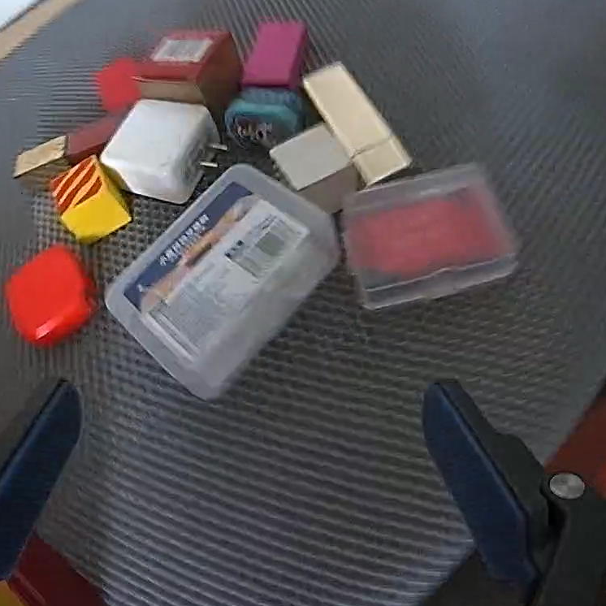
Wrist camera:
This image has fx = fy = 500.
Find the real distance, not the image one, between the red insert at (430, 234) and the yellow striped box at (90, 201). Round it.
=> 18 cm
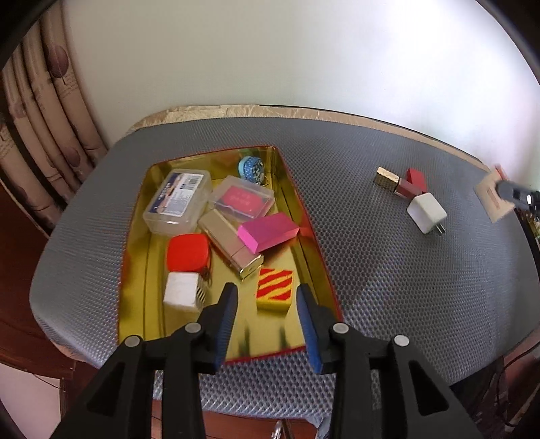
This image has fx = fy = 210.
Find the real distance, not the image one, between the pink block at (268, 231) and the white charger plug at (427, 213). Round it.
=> 22 cm
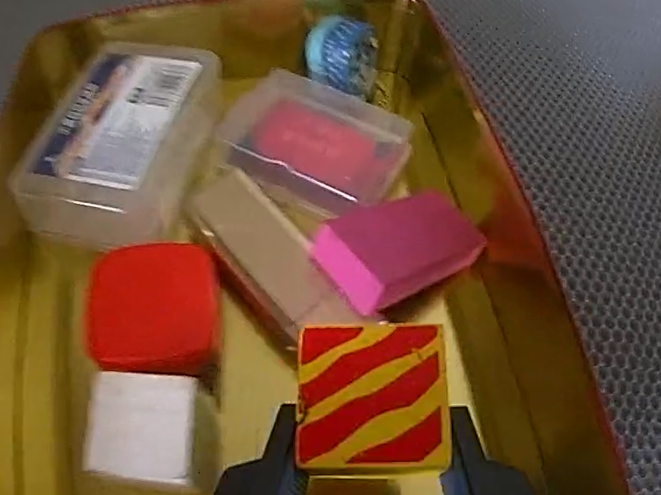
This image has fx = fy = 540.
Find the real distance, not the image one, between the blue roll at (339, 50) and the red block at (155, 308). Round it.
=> 12 cm
